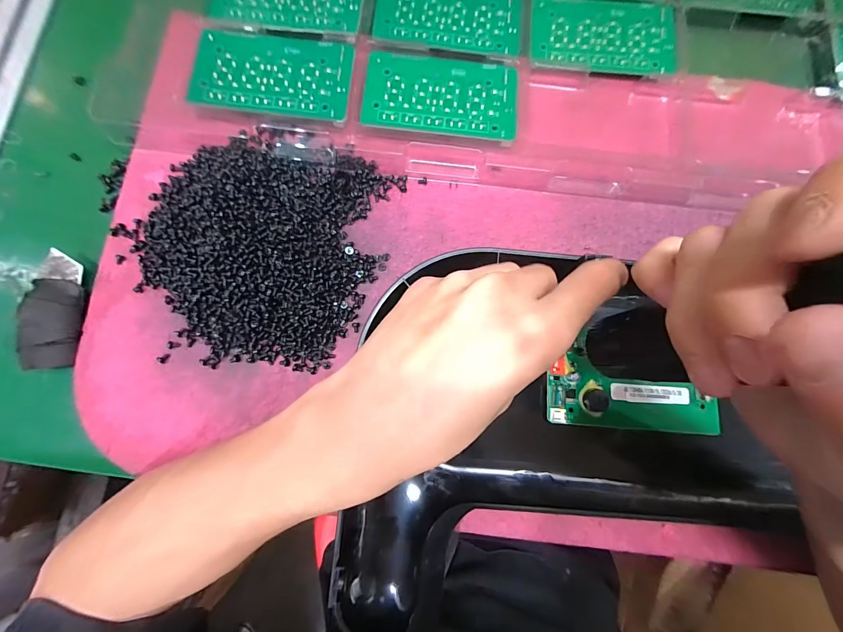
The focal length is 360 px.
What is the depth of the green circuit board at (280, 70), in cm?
24.7
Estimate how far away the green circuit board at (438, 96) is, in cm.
25.2
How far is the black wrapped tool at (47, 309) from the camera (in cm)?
22.6
